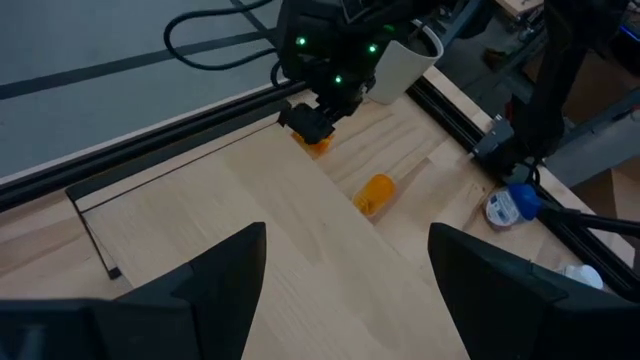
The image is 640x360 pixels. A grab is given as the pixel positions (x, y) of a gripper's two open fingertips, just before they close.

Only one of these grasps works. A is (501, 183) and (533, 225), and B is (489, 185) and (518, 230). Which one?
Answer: A

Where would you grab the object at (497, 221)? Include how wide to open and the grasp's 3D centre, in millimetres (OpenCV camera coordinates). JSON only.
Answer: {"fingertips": [[501, 184], [532, 224]], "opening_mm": 86, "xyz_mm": [350, 38, 578]}

